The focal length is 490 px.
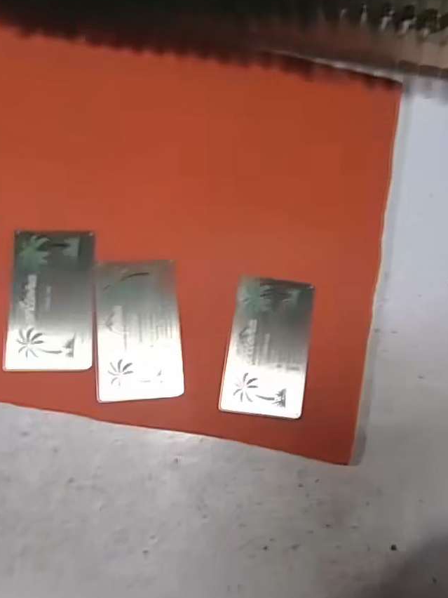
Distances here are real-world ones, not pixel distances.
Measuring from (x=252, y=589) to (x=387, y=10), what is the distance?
16.04 inches

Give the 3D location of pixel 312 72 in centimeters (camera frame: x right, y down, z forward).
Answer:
(6.3, -15.3, 35.1)

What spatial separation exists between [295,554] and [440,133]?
30.3cm

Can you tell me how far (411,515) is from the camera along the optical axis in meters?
0.29

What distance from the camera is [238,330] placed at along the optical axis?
12.21 inches

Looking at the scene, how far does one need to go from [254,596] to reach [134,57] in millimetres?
354

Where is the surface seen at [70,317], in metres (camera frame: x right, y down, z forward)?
(-0.093, 0.013, 0.314)

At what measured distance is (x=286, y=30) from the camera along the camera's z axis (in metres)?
0.37

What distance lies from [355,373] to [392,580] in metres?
0.13

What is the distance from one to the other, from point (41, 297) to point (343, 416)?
20.1 cm

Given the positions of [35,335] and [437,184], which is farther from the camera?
[437,184]

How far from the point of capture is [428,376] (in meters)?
0.31

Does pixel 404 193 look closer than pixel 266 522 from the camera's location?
No

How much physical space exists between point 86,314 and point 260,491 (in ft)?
0.51

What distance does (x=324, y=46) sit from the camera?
0.38 meters

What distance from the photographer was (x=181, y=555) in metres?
0.29

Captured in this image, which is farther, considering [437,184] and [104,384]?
[437,184]

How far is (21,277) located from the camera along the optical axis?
0.32 m

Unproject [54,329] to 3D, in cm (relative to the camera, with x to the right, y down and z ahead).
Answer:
(-10.2, 2.0, 31.1)

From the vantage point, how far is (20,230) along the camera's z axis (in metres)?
0.33

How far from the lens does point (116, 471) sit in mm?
301
